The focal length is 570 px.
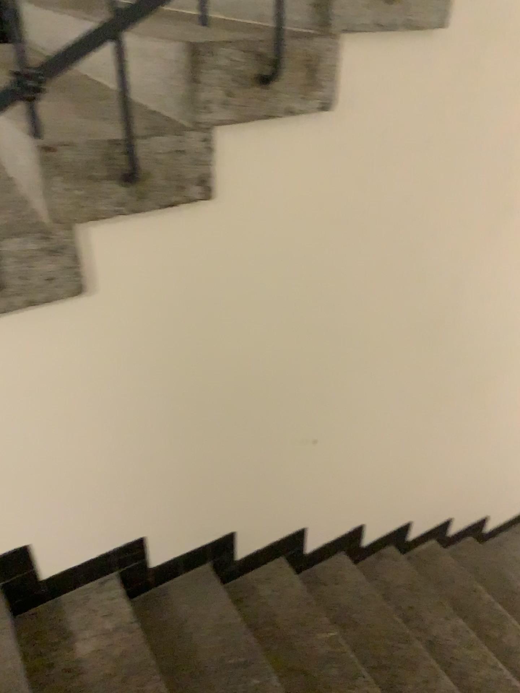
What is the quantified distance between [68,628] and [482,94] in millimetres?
1790

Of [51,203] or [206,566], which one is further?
[206,566]

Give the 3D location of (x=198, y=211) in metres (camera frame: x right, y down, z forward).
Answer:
(-0.13, -0.28, 1.26)

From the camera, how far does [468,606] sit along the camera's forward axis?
98.2 inches

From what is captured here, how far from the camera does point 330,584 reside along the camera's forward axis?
2201 mm

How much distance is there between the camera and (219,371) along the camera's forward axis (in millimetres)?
1535

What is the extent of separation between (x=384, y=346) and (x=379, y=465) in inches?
22.7

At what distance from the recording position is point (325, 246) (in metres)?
1.50

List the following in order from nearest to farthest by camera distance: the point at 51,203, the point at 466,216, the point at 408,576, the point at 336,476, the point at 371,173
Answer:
the point at 51,203
the point at 371,173
the point at 466,216
the point at 336,476
the point at 408,576

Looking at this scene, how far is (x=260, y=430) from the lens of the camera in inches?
68.6

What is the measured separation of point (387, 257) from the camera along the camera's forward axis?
5.40 feet

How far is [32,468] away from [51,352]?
33 cm

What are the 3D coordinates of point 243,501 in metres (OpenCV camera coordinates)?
(-0.05, 0.53, 1.88)

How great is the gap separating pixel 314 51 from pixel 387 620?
195 centimetres

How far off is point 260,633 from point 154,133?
155cm

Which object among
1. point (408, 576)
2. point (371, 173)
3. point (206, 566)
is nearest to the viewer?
point (371, 173)

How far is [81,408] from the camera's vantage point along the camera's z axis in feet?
4.47

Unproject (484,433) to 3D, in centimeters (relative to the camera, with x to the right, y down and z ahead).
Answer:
(100, 42, 255)

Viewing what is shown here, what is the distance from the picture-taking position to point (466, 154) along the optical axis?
1.57m

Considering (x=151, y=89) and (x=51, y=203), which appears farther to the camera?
(x=151, y=89)

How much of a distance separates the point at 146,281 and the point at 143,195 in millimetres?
212

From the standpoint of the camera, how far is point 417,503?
255cm
